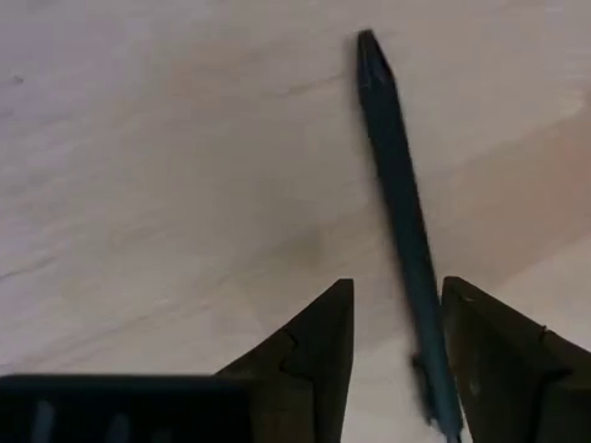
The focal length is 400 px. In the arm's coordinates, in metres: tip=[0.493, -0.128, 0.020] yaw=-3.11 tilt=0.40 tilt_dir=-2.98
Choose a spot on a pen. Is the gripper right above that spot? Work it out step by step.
Pen: pixel (400, 222)
Going straight down, the gripper lands at: (362, 270)
Offset right in the picture ≈ 0.010 m
Offset up in the picture ≈ 0.017 m
Picture right, in the arm's axes = (cos(yaw), sin(yaw)) = (cos(-3.11), sin(-3.11)) = (-1.000, -0.032)
Picture up, in the arm's axes = (-sin(yaw), cos(yaw)) = (0.032, -1.000)
Move = offset right * picture right + offset up * picture up = 0.010 * (-1.000, -0.032) + 0.017 * (0.032, -1.000) = (-0.009, -0.017) m
Goal = tip + move = (0.493, -0.128) + (-0.009, -0.017) = (0.484, -0.145) m
Length of the move = sqrt((-0.009)^2 + (-0.017)^2) = 0.019 m
Lined up (within 0.02 m)? 0.019 < 0.02, so yes
